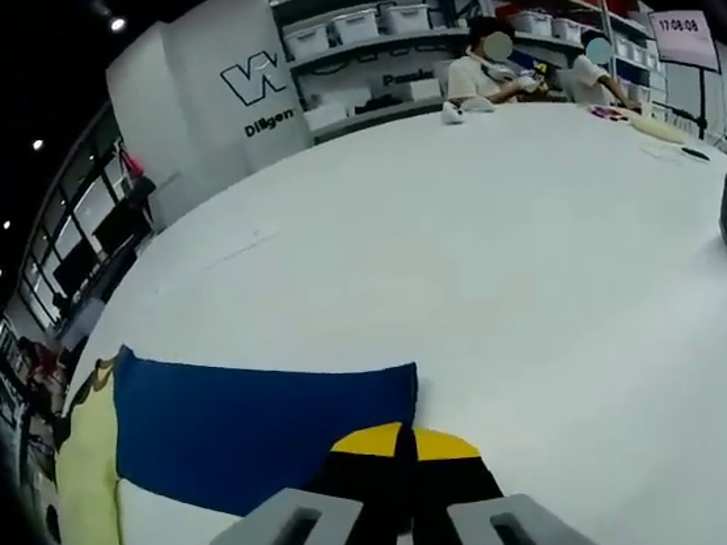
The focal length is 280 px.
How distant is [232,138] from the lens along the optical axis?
212.4 cm

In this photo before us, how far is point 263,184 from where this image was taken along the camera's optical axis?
662 millimetres

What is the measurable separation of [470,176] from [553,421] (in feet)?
1.00

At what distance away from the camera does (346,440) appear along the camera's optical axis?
87 millimetres

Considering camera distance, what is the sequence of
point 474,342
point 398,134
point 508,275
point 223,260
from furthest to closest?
point 398,134, point 223,260, point 508,275, point 474,342

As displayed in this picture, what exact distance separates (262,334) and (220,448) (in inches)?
4.01

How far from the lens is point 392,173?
1.322 ft

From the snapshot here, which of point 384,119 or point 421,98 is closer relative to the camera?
point 421,98

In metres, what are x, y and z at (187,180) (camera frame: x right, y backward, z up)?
(-1.487, -1.886, 0.797)

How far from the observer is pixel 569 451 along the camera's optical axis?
0.267ft

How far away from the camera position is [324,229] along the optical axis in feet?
1.06

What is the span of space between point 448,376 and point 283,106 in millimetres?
2601

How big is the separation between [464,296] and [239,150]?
2641 mm

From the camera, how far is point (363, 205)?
1.123 feet

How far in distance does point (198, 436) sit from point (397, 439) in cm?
16.3

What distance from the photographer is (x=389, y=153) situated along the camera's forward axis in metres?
0.50

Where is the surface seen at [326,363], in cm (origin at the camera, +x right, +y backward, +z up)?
(-2.5, -17.4, -5.9)

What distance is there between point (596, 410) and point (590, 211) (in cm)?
20.6

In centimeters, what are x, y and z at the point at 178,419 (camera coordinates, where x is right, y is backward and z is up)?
(-16.0, -16.8, -11.5)

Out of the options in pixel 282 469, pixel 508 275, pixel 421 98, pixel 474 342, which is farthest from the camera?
pixel 421 98

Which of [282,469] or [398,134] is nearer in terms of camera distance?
[282,469]

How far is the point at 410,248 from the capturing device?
0.788ft

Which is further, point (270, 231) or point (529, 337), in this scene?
point (270, 231)
